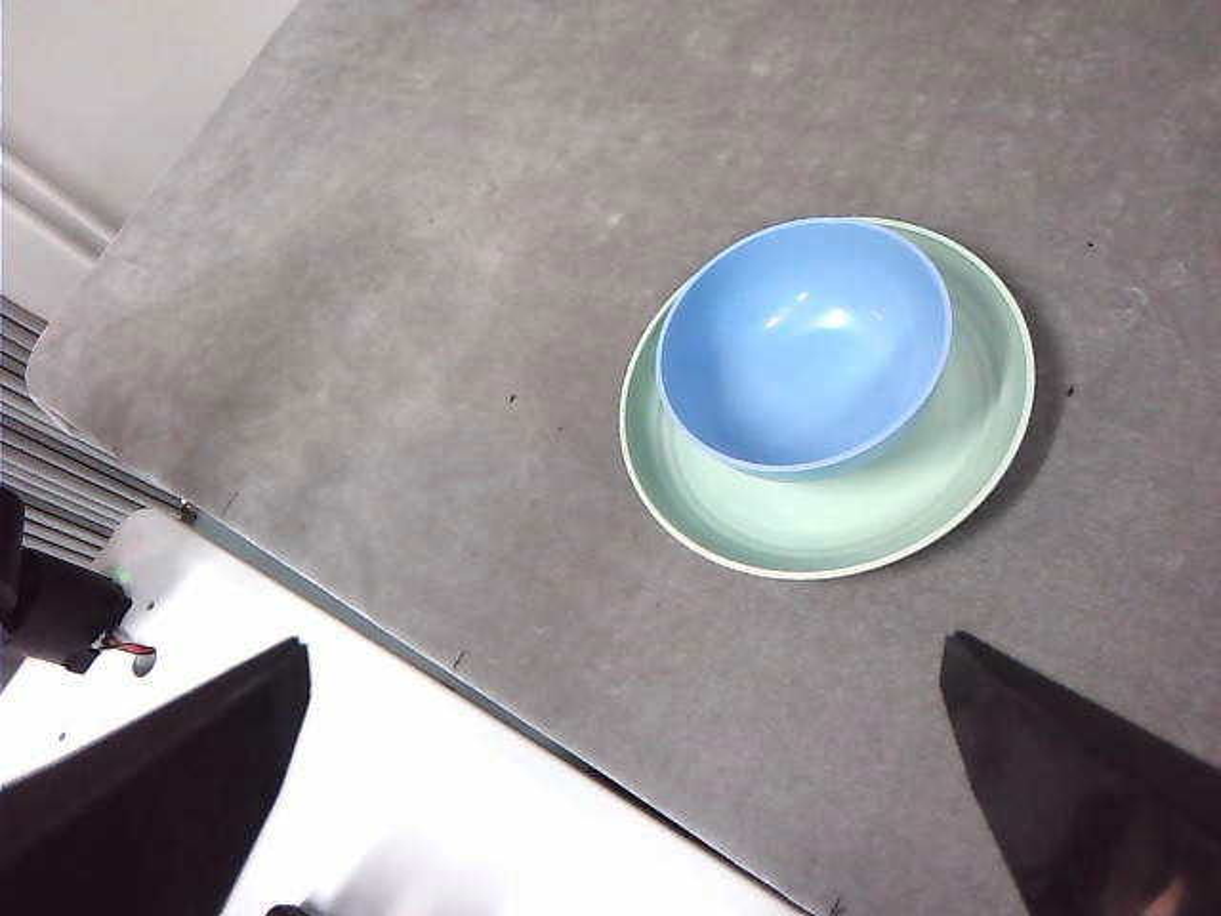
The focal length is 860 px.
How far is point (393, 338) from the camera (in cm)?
57.8
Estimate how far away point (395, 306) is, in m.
0.591
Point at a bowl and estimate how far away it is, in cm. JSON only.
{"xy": [804, 344], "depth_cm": 45.7}
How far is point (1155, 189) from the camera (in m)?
0.419
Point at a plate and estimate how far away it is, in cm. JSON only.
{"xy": [849, 523], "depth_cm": 40.7}
